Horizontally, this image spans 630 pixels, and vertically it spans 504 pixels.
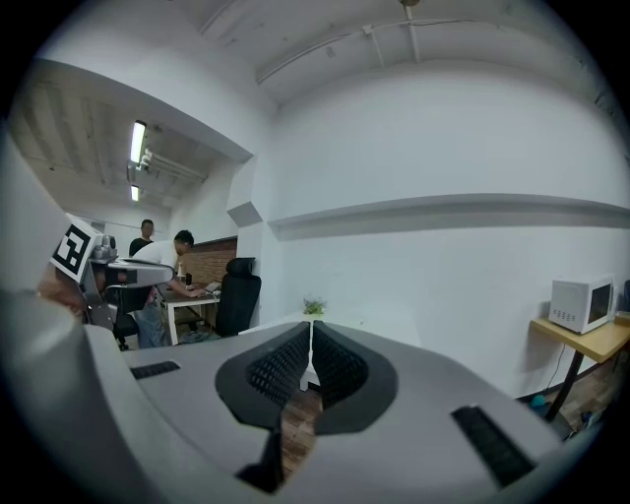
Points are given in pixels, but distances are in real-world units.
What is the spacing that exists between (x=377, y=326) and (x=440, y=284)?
454 millimetres

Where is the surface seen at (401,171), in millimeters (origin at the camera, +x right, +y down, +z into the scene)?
(504, -460, 753)

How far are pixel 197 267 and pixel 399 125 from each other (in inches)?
138.88

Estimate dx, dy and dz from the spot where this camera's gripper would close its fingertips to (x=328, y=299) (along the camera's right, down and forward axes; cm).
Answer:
(9.8, 31.8, 95.5)

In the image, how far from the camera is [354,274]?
99.5 centimetres

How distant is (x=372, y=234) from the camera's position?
0.97 m

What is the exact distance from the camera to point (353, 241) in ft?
3.37

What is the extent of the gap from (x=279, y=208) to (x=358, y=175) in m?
0.68

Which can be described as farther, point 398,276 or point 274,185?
point 274,185

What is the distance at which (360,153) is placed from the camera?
89.1cm

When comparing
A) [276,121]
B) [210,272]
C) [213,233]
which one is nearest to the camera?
[276,121]

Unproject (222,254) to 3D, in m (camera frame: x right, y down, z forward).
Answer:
(-1.333, 0.072, 1.932)

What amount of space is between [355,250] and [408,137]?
0.85 metres

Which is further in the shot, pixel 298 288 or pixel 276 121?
pixel 276 121

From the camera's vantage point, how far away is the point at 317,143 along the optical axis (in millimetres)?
1089

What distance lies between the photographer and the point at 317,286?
1119 mm

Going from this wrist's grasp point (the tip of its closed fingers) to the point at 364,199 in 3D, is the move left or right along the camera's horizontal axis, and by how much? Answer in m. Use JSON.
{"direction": "right", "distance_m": 0.302}

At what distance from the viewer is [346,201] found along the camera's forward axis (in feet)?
2.99

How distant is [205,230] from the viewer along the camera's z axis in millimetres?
2064

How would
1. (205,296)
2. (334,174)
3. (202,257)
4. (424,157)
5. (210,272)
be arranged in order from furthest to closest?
(202,257)
(210,272)
(205,296)
(334,174)
(424,157)

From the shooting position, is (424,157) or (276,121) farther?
(276,121)

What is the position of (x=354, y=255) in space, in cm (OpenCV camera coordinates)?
(26.9, 4.2, 101.1)

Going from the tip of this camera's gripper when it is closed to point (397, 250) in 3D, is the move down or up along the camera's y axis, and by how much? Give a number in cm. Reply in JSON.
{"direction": "up", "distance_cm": 4.6}

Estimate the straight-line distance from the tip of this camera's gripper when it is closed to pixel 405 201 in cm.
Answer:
91.7

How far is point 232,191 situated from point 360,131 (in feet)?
4.18

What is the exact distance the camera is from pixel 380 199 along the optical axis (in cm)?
80.6

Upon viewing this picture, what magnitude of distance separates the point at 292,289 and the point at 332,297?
0.36 m
